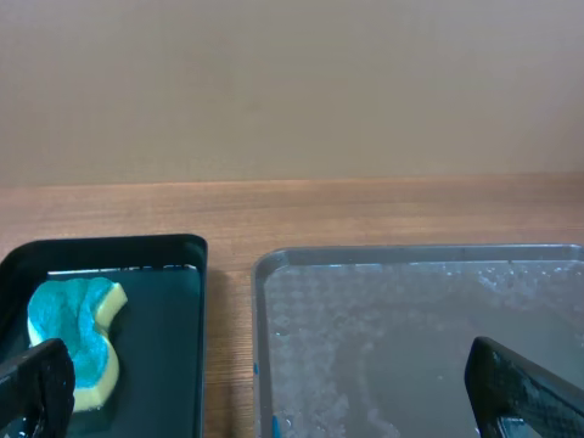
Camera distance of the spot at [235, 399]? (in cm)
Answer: roughly 28.1 centimeters
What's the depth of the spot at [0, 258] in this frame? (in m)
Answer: roughly 0.411 meters
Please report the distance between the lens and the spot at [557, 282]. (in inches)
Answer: roughly 16.5 inches
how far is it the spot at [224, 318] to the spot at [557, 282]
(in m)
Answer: roughly 0.343 meters
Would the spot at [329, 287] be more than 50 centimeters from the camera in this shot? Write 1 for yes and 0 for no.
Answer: 0
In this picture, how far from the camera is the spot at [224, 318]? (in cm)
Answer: roughly 35.2 centimeters
